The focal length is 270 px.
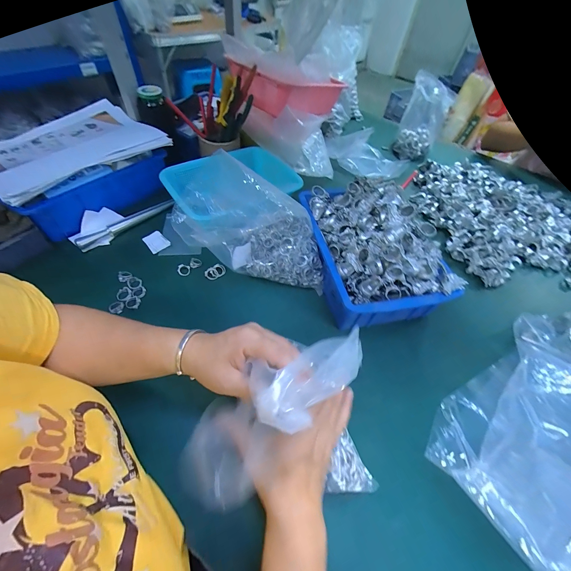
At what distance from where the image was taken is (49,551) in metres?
0.151

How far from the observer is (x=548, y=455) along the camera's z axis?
1.099ft

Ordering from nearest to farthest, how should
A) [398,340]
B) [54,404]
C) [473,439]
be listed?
[54,404]
[473,439]
[398,340]

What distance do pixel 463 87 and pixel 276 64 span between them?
5.054 ft

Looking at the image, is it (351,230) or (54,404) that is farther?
(351,230)

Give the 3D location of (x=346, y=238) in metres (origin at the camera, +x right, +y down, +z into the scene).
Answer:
(0.104, -0.080, 0.454)

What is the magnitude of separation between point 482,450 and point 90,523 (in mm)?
432

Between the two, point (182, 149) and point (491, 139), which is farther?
point (491, 139)

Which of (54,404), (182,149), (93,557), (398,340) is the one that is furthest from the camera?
(182,149)

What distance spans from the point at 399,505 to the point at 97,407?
35.6 cm

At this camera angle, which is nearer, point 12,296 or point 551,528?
point 12,296

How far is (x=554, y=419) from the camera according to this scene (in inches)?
13.84

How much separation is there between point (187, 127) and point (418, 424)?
89.1cm

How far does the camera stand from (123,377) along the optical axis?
285 millimetres

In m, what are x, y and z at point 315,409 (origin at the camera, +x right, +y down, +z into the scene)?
(0.030, 0.123, 0.265)

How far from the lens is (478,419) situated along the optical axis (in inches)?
15.17

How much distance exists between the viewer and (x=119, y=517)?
0.665 feet

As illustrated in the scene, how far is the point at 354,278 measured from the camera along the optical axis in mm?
437

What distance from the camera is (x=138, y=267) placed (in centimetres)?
52.4

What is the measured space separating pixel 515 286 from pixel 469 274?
0.334 feet

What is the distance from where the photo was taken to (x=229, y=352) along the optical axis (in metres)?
0.248

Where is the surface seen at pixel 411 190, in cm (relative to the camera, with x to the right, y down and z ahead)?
(34.3, -25.9, 72.3)

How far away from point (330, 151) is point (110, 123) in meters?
0.590
